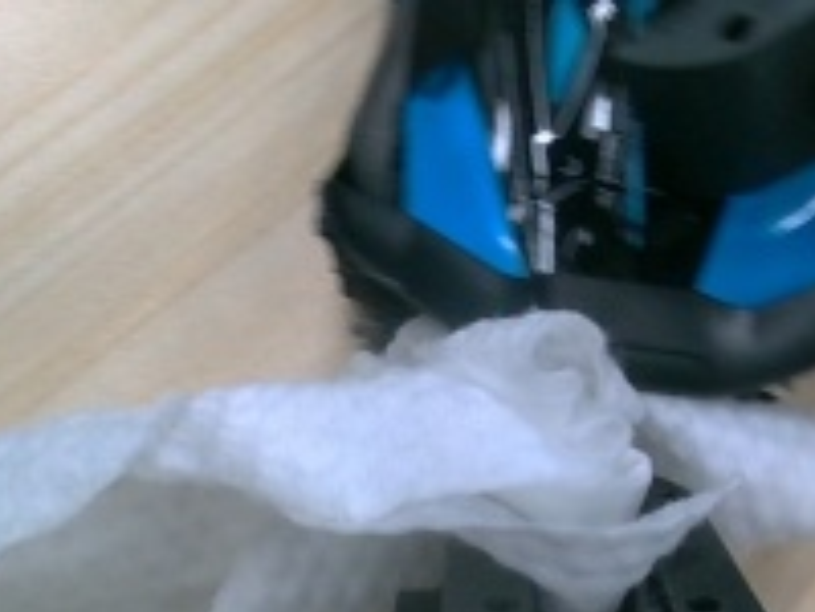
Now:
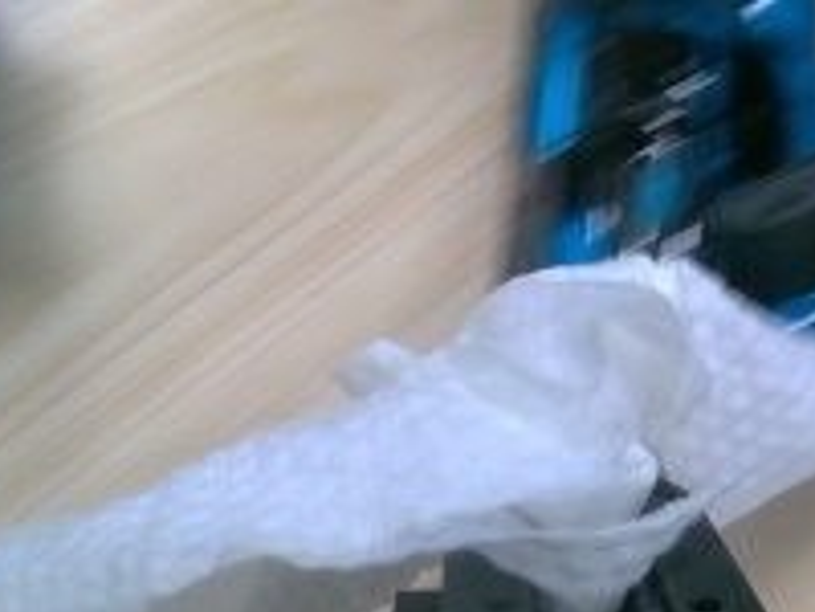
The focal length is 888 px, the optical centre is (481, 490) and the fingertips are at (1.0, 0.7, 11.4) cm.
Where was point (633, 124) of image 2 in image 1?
out of view
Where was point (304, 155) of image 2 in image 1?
[99, 22]
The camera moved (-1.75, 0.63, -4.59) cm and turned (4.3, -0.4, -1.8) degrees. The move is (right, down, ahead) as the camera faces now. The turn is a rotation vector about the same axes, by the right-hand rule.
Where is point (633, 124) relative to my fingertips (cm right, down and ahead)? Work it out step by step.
In image 1: out of view, so can't triangulate
Estimated depth ~ 16.4 cm
Right of the camera = (x - centre x) * depth / focal length = (633 - 481) * 16.4 / 888 = 2.8 cm
Down from the camera = (y - centre y) * depth / focal length = (124 - 490) * 16.4 / 888 = -6.8 cm
Offset = (right, down, depth) - fingertips = (2.8, -6.8, 16.4) - (1.0, 0.7, 11.4) = (1.8, -7.5, 5.0) cm
Is that point where the fingertips would close? no
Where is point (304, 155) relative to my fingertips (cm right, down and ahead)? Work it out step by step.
In image 1: (99, 22)
Lens distortion: small
Without the rotation = (99, 22) rotated by (-4.3, 0.4, 1.8) degrees = (133, 94)
Parallax in x = 133 - 304 = -171 px
Pixels from centre = 133 - 481 = -348 px
Depth = (focal length * move right - pixels from centre * move ahead) / parallax = (888 * (-1.75) - (-348) * (-4.59)) / (-171) = (-1554 - 1597.32) / (-171) = -3151.32 / (-171) = 18.4 cm
Right of the camera = (x - centre x) * depth / focal length = (304 - 481) * 18.4 / 888 = -3.7 cm
Down from the camera = (y - centre y) * depth / focal length = (155 - 490) * 18.4 / 888 = -6.9 cm
Offset = (right, down, depth) - fingertips = (-3.7, -6.9, 18.4) - (1.0, 0.7, 11.4) = (-4.7, -7.6, 7.0) cm
Is that point where the fingertips would close? no
